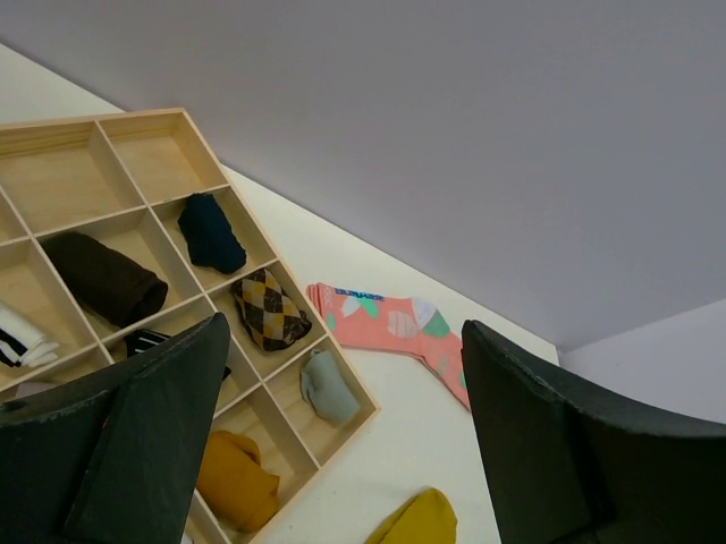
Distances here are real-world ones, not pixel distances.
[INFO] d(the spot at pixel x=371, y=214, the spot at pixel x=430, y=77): 24 cm.
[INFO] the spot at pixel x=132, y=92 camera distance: 53 cm.
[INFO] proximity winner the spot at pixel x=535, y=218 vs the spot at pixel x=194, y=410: The spot at pixel x=194, y=410.
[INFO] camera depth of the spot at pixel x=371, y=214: 67 cm.
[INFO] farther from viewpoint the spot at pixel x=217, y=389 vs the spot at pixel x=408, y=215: The spot at pixel x=408, y=215.
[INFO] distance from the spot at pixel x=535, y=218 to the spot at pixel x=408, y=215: 18 cm.
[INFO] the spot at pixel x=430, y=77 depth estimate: 48 cm.
